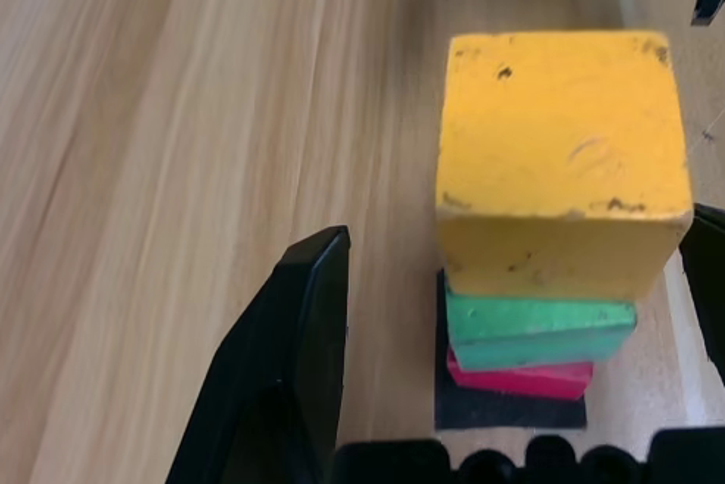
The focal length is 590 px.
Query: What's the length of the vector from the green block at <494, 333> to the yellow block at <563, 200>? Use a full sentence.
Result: The direct distance between the green block at <494, 333> and the yellow block at <563, 200> works out to 42mm.
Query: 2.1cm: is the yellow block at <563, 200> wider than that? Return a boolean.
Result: true
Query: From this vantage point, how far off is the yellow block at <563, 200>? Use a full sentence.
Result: The yellow block at <563, 200> has a depth from the camera of 93mm.
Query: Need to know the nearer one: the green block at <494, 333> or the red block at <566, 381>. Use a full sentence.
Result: Between the red block at <566, 381> and the green block at <494, 333>, the nearer to the camera turns out to be the green block.
